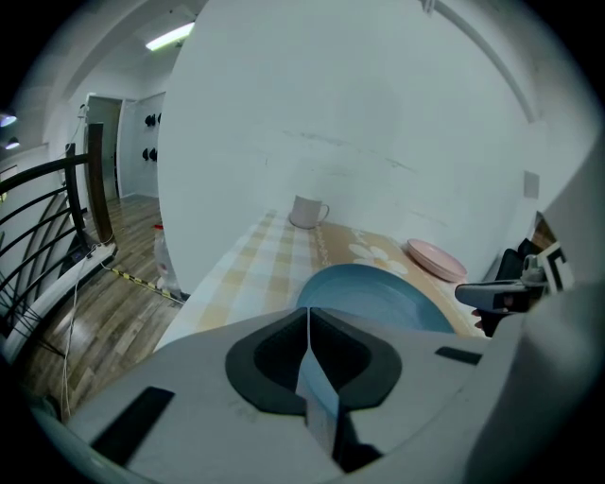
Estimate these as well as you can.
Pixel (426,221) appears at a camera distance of 529 millimeters.
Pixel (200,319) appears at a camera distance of 133 millimeters.
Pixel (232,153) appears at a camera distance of 429 millimeters.
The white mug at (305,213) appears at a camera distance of 408 millimeters.
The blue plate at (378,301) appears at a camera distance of 222 millimeters.
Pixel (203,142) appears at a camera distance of 402 millimeters.
